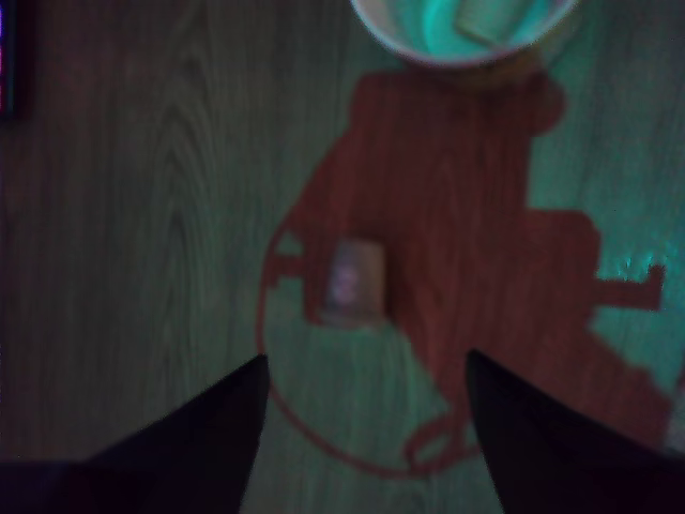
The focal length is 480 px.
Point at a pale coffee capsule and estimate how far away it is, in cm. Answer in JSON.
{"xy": [351, 282], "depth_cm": 23.7}
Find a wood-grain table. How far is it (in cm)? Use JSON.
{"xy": [128, 214], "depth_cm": 32.5}
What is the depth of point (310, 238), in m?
0.273
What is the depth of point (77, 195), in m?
0.342
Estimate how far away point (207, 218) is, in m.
0.300
